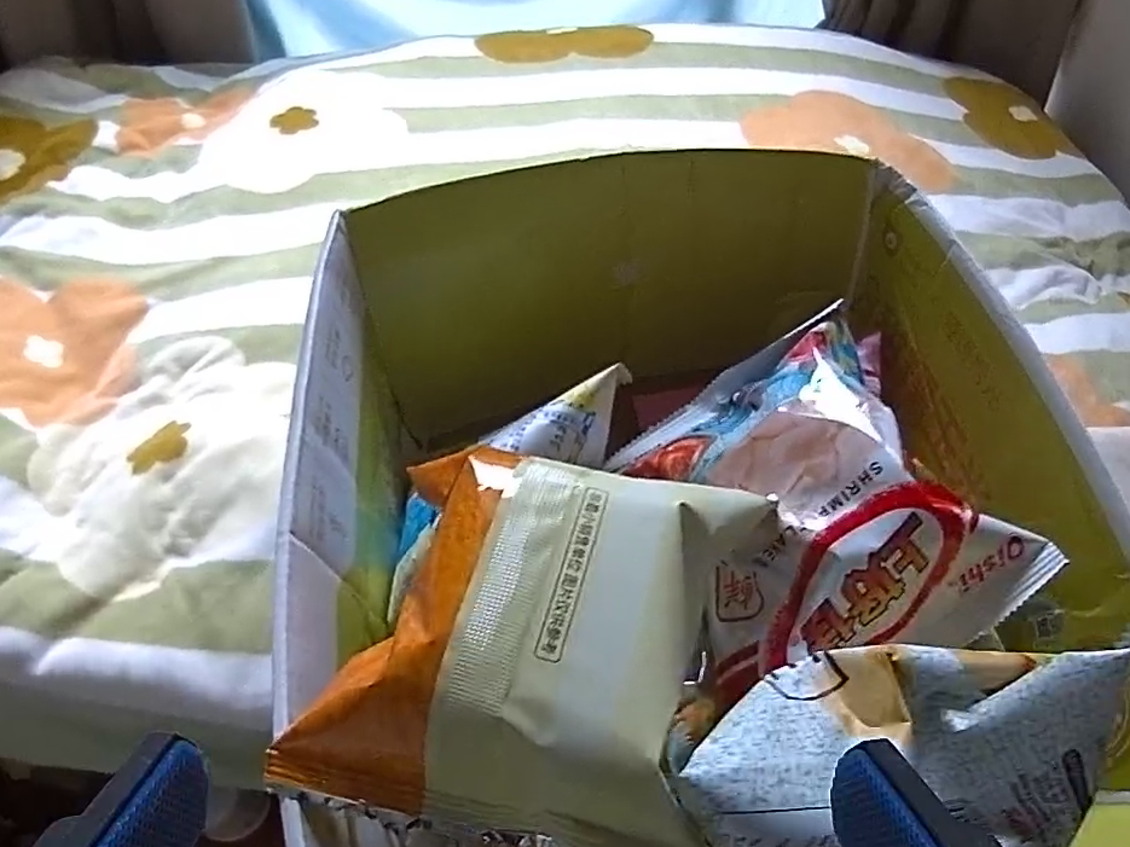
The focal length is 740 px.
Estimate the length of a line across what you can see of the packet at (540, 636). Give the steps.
True size: about 8.4 cm
Opposite edges: (486, 830), (588, 469)
Apparent size = sqrt((588 - 486)^2 + (830 - 469)^2) = 375 px
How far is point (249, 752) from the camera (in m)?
0.501
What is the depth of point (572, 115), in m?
0.824
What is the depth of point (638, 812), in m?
0.141
